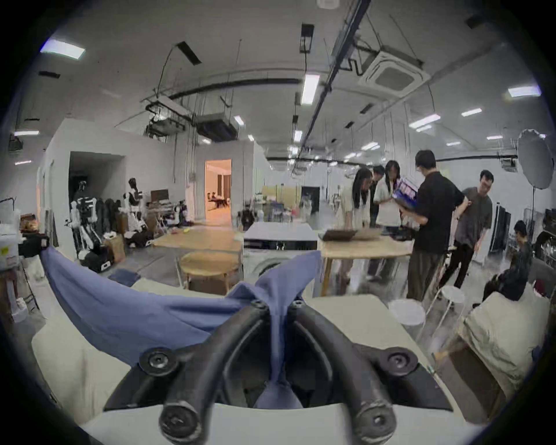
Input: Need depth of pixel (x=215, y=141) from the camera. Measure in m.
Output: ~5.54 m
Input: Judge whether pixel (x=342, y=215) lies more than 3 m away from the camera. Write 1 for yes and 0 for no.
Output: 0
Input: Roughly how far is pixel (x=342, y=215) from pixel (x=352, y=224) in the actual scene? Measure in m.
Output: ~0.16 m
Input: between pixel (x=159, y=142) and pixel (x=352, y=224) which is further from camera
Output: pixel (x=159, y=142)
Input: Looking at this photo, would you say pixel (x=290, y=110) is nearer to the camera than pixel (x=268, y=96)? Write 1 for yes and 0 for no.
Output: 0
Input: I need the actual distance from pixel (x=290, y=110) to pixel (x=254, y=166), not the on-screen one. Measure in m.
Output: ~3.41 m
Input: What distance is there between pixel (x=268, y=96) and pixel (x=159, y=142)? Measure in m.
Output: ~4.53 m
